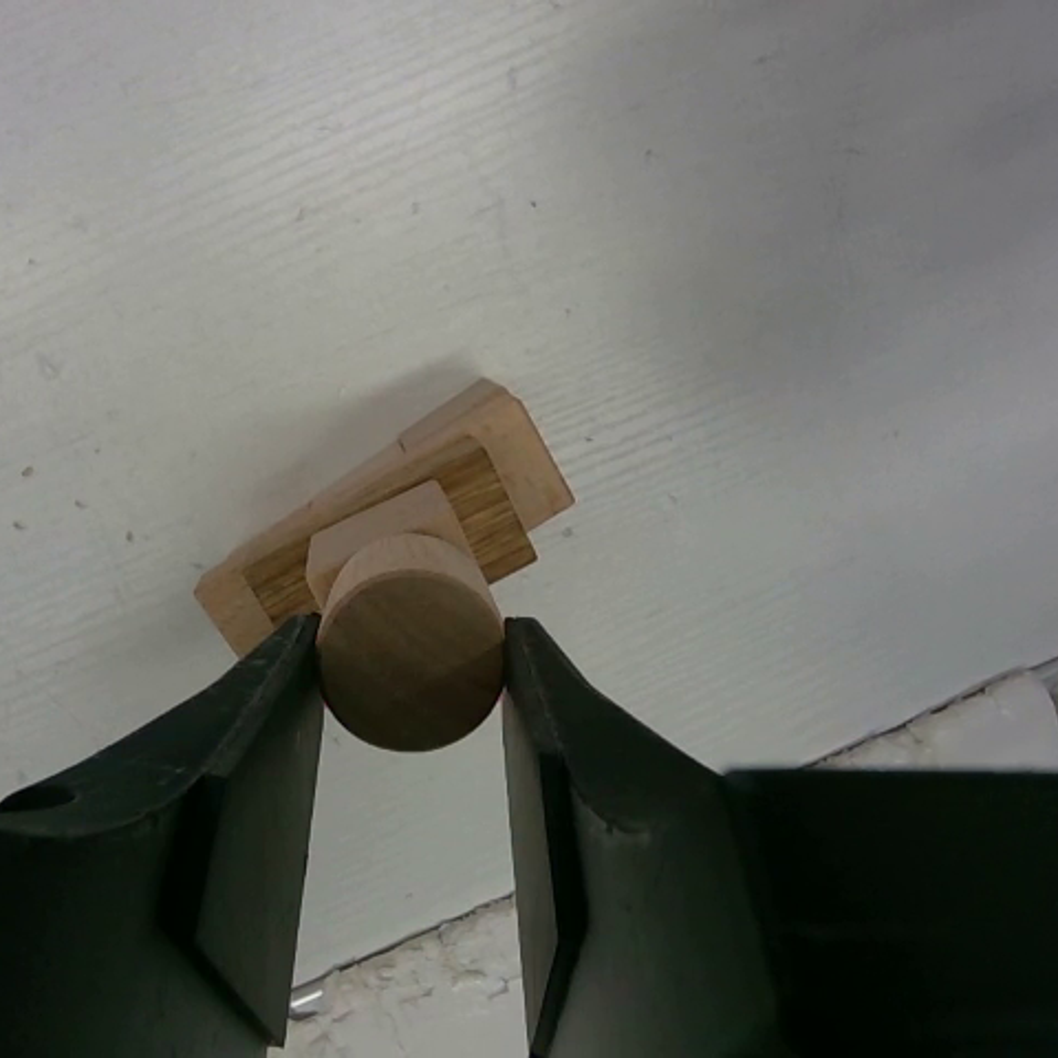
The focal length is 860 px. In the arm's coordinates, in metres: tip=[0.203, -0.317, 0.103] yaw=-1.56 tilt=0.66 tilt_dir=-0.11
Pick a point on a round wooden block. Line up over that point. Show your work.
Round wooden block: pixel (411, 622)
Going straight down, the gripper lands at: (405, 677)
Offset right in the picture: about -0.001 m
Offset up in the picture: about 0.014 m
Picture right, in the arm's axes = (cos(yaw), sin(yaw)) = (cos(-1.56), sin(-1.56)) = (0.011, -1.000)
Picture up, in the arm's axes = (-sin(yaw), cos(yaw)) = (1.000, 0.011)
Move = offset right * picture right + offset up * picture up = -0.001 * (0.011, -1.000) + 0.014 * (1.000, 0.011) = (0.014, 0.001) m
New position = tip + move = (0.203, -0.317) + (0.014, 0.001) = (0.217, -0.316) m
Length of the move = sqrt(0.014^2 + 0.001^2) = 0.014 m
Lined up before the move (within 0.02 m)? 0.014 < 0.02, so yes
